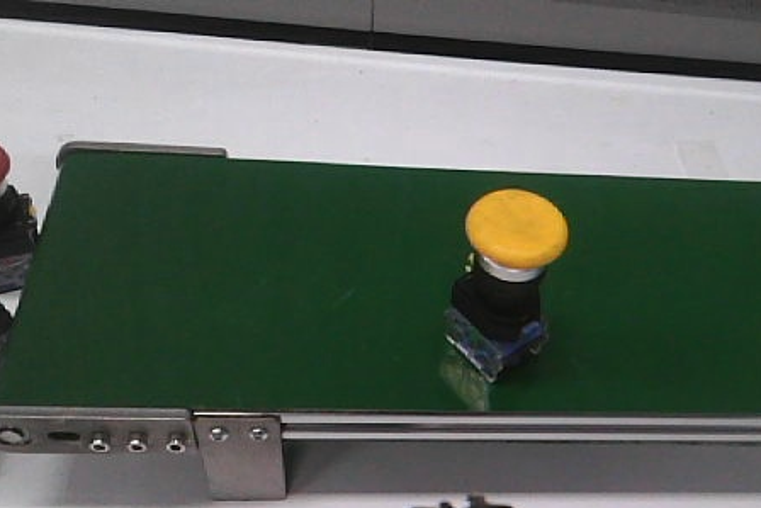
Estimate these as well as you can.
> Any idea how wide the yellow cap at column 515, row 228 is?
Approx. 0.038m
> Work out how far the yellow cap at column 515, row 228 is from the camera's viewpoint.
Approx. 0.308m
